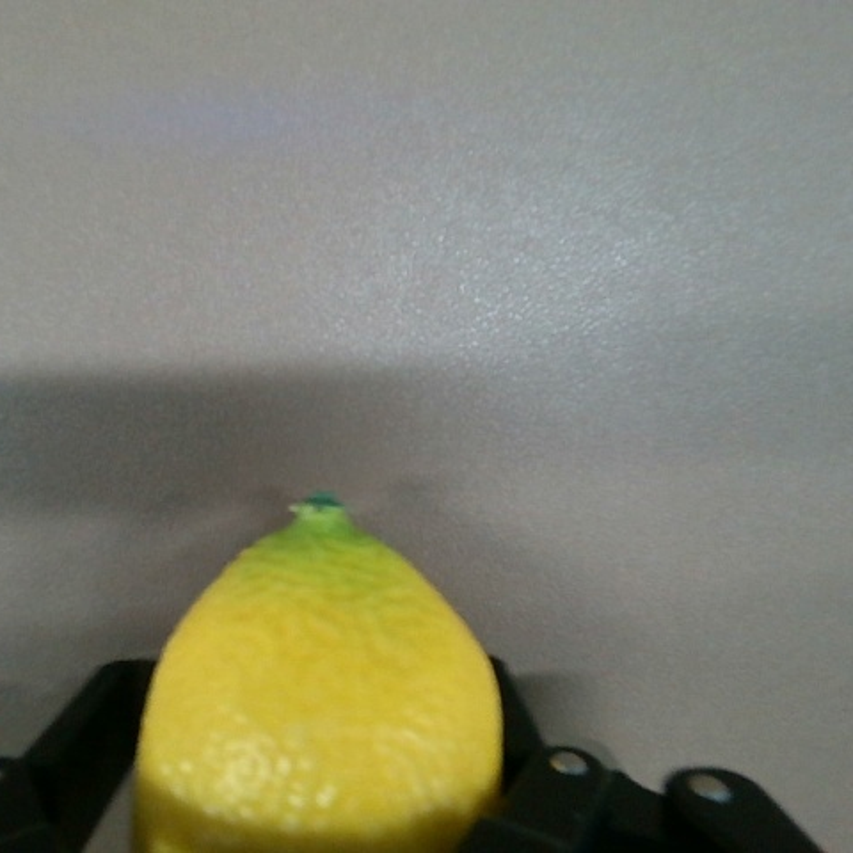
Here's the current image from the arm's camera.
The straight-line distance between the gripper tips and the small oval yellow lemon at <317, 702> is 3 in.
